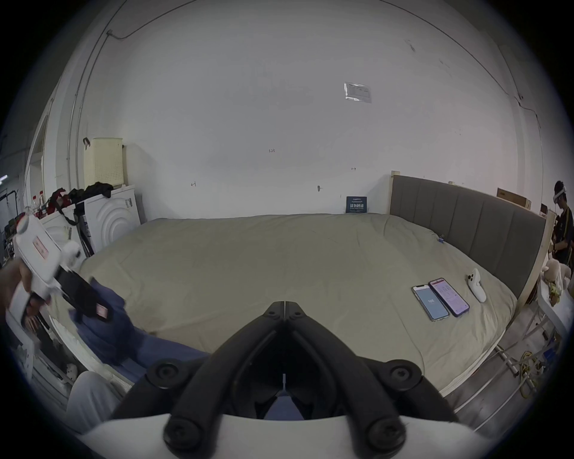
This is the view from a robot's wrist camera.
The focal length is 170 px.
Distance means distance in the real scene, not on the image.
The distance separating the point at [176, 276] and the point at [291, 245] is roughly 47 centimetres.
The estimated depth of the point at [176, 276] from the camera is 49 centimetres.
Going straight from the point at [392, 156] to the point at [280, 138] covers 89 centimetres.
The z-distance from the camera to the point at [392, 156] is 111 centimetres.
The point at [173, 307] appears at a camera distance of 36 centimetres.
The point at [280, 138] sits 109 centimetres from the camera.
